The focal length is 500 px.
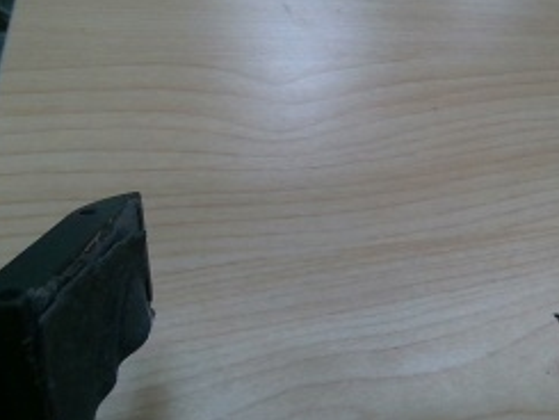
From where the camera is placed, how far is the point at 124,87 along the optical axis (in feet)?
0.540

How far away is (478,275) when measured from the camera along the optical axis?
5.36 inches

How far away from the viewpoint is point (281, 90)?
0.175 meters

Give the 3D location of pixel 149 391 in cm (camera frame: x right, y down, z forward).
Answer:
(-2.8, 3.9, 10.9)

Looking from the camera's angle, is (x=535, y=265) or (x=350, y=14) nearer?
(x=535, y=265)

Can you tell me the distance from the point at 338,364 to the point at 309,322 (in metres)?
0.012

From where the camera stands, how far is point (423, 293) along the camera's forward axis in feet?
0.429

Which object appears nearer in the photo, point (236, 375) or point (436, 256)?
point (236, 375)

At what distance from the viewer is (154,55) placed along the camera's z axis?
17.7 cm

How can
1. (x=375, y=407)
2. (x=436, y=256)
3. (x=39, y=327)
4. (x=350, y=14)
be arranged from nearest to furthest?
(x=39, y=327) < (x=375, y=407) < (x=436, y=256) < (x=350, y=14)

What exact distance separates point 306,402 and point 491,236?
7.6cm

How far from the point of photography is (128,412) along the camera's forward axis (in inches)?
4.17

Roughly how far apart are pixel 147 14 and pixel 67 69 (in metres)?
0.042

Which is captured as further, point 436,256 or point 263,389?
point 436,256

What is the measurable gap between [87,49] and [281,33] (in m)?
0.072

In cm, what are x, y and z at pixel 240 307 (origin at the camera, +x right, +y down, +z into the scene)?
(-0.9, 2.4, 12.3)

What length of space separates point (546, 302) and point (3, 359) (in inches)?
5.11

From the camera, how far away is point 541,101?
0.623 ft

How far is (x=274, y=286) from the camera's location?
127 mm

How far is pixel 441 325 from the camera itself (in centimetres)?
12.6

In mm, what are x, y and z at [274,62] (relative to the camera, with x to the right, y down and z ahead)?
(-1, -55, 183)

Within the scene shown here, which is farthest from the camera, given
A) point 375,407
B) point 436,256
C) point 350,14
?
point 350,14

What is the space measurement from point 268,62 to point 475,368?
12.5 cm
